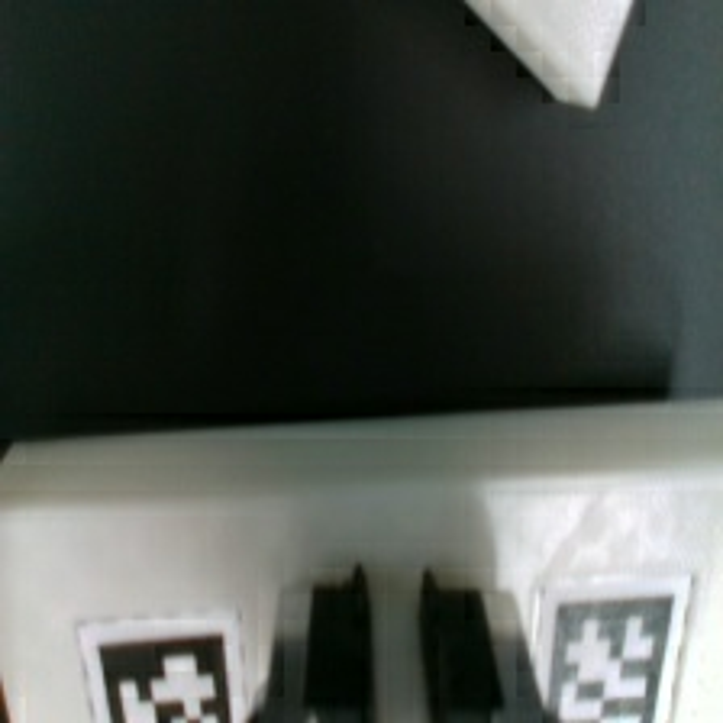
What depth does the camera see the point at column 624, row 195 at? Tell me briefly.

I'd say 0.098 meters.

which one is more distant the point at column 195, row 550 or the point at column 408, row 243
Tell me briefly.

The point at column 408, row 243, by depth.

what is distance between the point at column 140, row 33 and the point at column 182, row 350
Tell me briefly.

~0.032 meters

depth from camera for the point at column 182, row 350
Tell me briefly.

It's roughly 0.098 meters from the lens.

